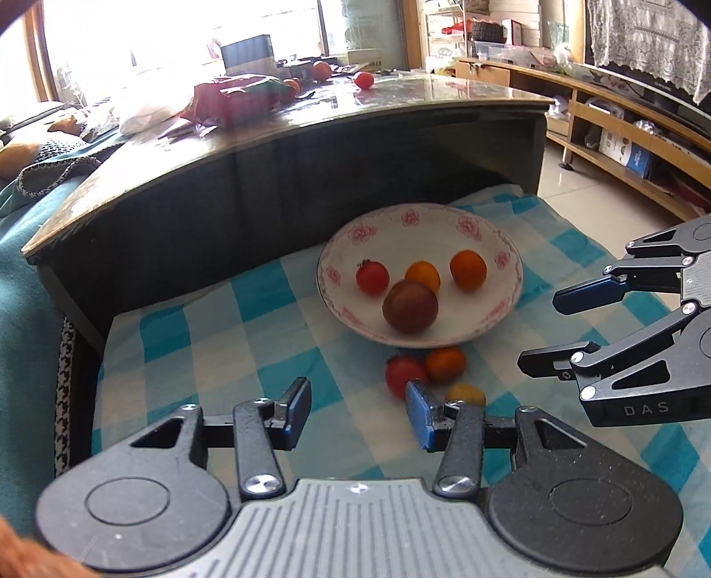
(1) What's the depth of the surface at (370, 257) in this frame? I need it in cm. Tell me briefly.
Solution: About 32.8 cm from the camera.
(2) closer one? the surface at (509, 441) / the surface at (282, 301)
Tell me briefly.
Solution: Looks like the surface at (509, 441).
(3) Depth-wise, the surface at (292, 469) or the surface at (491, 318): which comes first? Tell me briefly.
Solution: the surface at (292, 469)
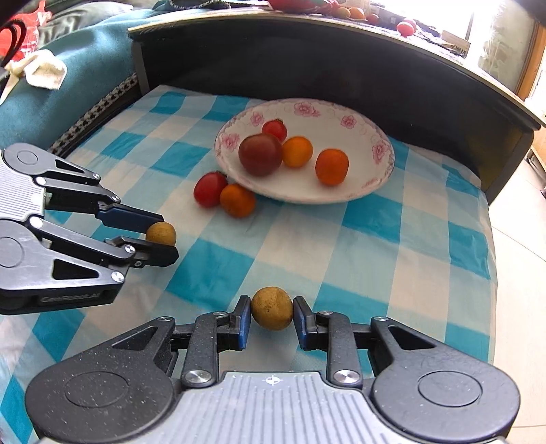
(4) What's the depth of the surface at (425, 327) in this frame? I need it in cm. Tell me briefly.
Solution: About 16.3 cm from the camera.
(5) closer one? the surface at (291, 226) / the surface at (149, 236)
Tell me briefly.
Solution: Looks like the surface at (149, 236).
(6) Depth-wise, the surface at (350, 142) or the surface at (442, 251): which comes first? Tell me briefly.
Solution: the surface at (442, 251)
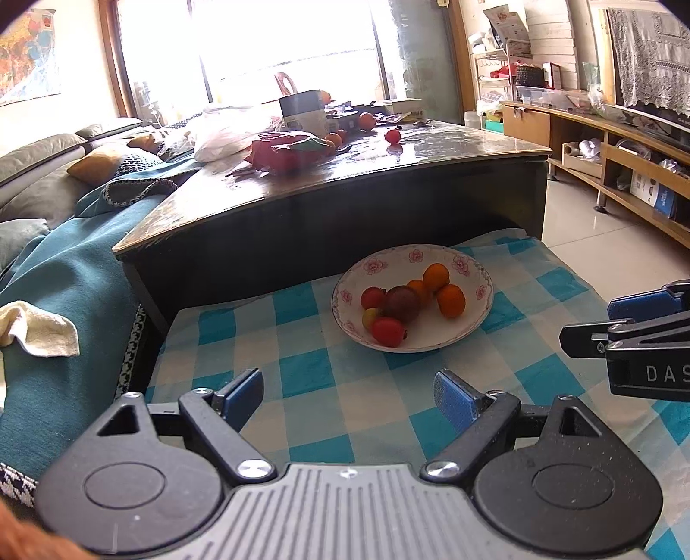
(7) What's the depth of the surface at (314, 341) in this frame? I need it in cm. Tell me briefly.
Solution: About 36.9 cm from the camera.
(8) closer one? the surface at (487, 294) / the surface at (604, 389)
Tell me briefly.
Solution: Looks like the surface at (604, 389).
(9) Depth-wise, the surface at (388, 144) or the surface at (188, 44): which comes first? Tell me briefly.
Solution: the surface at (388, 144)
